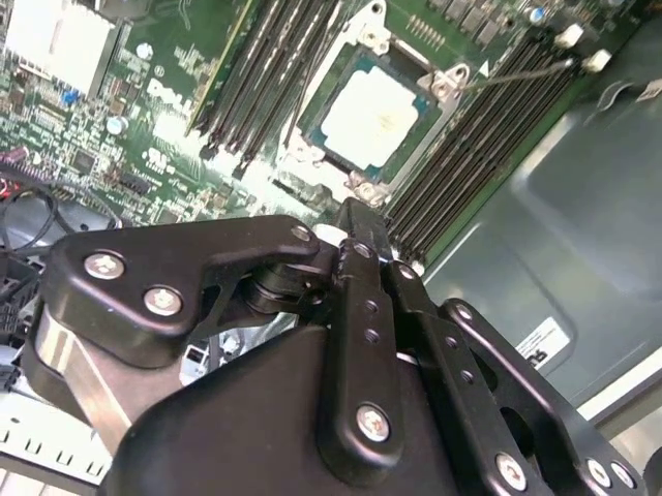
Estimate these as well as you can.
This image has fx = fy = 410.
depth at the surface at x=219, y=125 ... 9 in.
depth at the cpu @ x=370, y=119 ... 9 in.
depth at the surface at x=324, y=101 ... 9 in.
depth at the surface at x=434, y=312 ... 5 in.
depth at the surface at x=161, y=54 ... 9 in.
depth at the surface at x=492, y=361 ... 4 in.
